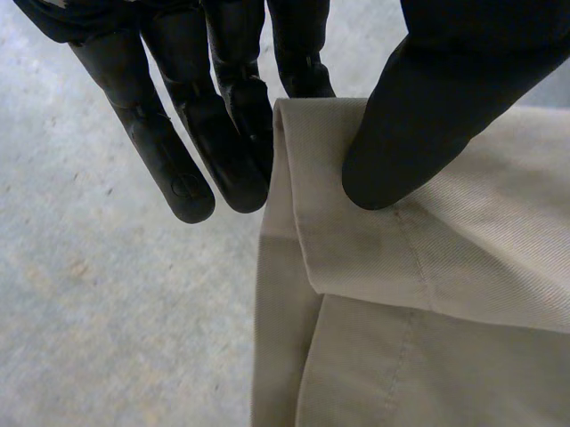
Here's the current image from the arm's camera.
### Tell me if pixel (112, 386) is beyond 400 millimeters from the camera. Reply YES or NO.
YES

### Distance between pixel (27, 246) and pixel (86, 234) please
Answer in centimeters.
A straight line from pixel (27, 246) to pixel (86, 234) would be 8.8 centimeters long.

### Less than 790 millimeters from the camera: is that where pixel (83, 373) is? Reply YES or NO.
YES

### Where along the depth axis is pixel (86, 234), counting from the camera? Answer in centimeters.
Pixel (86, 234) sits 59.4 centimeters from the camera.

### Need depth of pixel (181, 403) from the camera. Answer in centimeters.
The camera is separated from pixel (181, 403) by 59.4 centimeters.

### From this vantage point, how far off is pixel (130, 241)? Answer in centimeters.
The distance between the lens and pixel (130, 241) is 61.5 centimeters.

